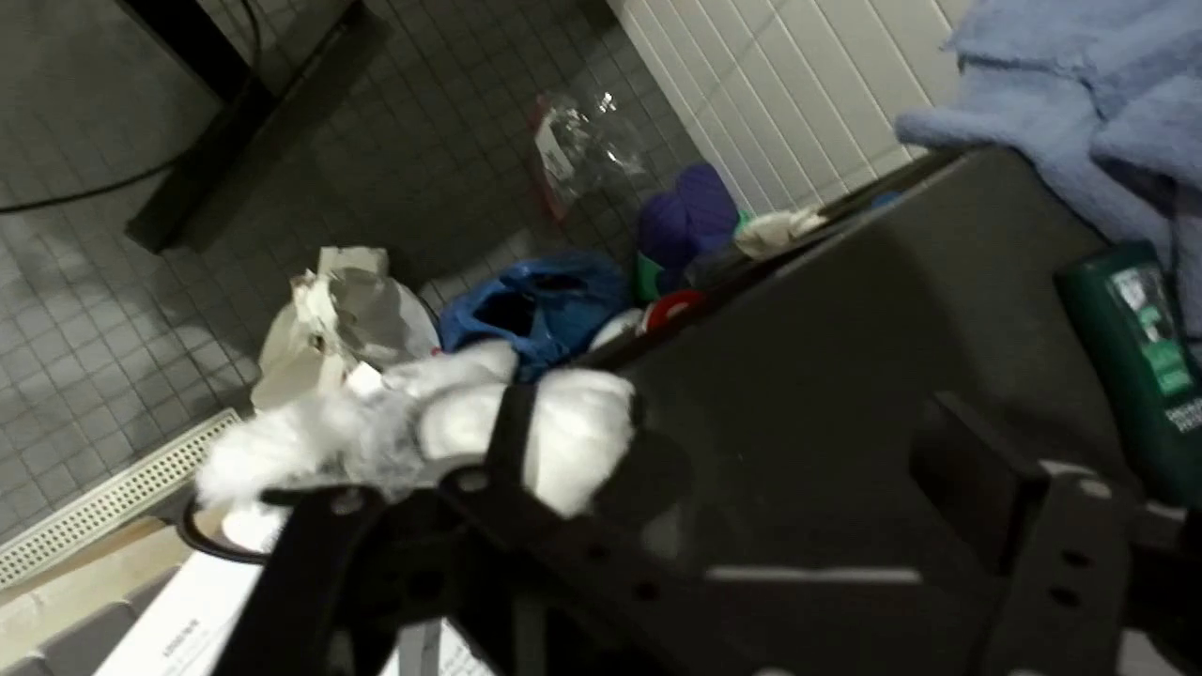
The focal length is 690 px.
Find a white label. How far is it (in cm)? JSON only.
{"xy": [557, 165], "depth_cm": 121.4}
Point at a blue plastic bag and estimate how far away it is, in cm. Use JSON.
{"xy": [548, 301], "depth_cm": 108.6}
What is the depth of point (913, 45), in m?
0.71
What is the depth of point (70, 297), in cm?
115.7
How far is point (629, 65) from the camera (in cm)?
132.2
